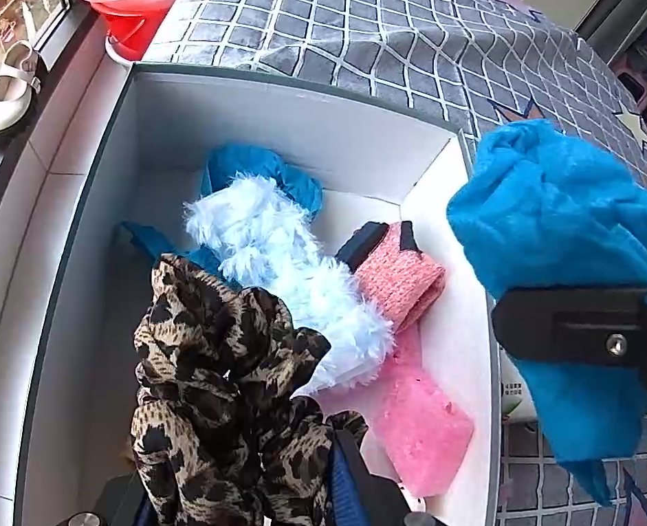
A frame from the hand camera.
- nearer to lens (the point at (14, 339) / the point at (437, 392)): point at (437, 392)
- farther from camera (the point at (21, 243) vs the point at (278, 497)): point at (21, 243)
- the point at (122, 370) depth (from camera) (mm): 216
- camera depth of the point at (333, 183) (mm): 307
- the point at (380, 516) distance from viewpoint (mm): 74
